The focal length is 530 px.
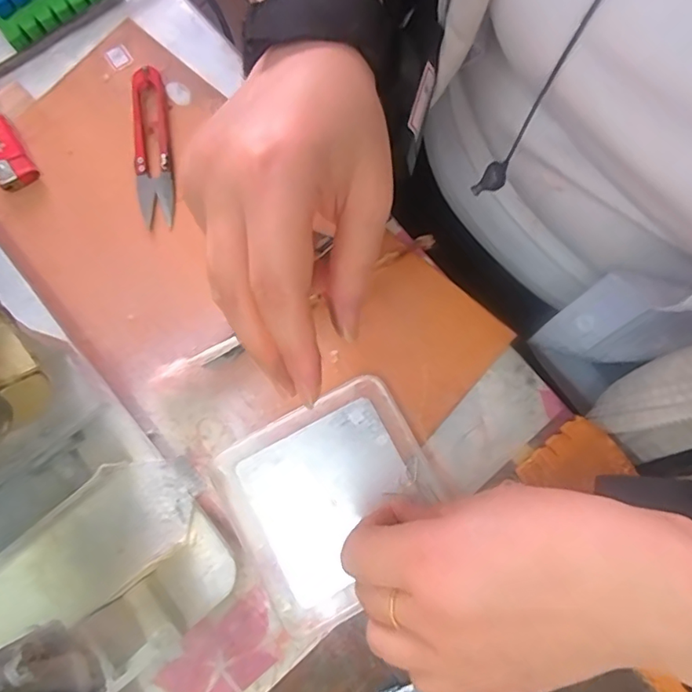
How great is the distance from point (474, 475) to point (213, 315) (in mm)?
175

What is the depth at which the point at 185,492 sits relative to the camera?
0.896ft

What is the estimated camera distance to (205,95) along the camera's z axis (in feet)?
1.119

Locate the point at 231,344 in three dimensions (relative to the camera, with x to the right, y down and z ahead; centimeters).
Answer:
(-6.5, -0.1, 30.4)

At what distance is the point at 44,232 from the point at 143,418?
13.2 cm

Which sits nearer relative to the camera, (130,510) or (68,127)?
(130,510)

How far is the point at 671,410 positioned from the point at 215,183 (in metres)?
0.247

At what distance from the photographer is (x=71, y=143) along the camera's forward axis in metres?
0.337

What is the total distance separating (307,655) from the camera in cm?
28.2

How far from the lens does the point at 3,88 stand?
1.128 ft

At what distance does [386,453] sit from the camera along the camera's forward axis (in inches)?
11.61

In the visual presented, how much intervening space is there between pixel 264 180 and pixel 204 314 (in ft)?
0.500

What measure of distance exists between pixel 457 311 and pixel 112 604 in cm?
23.5

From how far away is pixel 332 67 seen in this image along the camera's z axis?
20.7cm

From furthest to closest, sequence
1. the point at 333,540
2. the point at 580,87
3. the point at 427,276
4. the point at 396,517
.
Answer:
the point at 427,276 → the point at 333,540 → the point at 396,517 → the point at 580,87

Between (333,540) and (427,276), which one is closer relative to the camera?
(333,540)

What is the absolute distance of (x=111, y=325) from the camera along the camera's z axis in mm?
314

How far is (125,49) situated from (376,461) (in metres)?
0.307

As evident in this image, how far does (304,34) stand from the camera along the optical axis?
0.213 metres

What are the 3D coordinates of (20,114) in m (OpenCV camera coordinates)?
(-0.205, -0.146, 0.337)

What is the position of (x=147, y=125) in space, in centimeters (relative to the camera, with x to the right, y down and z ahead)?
(-12.3, -13.7, 33.1)

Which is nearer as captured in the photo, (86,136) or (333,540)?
(333,540)

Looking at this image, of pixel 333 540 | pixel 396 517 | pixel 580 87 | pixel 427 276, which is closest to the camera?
pixel 580 87
